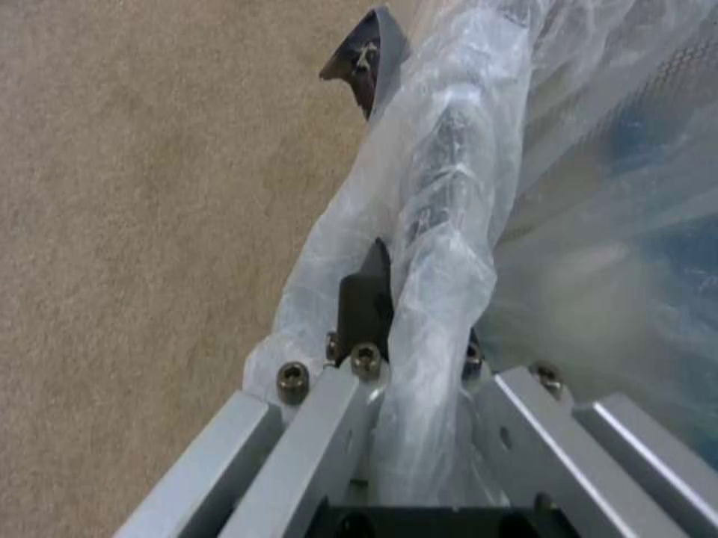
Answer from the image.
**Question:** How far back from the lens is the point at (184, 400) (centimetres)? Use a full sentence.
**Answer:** The point at (184, 400) lies at roughly 36.5 cm from the camera.

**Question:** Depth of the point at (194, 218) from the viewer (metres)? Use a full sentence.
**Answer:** From where the picture was taken, the point at (194, 218) is about 0.400 m away.

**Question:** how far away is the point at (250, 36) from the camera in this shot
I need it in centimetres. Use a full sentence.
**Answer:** Measured from the camera, the point at (250, 36) is 45.2 cm away.

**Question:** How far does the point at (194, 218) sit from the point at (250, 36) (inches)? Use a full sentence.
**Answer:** Between the point at (250, 36) and the point at (194, 218), the distance is 7.5 in.

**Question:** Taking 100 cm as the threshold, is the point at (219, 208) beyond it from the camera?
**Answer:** Nope.

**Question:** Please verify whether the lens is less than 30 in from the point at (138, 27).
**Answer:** Yep.

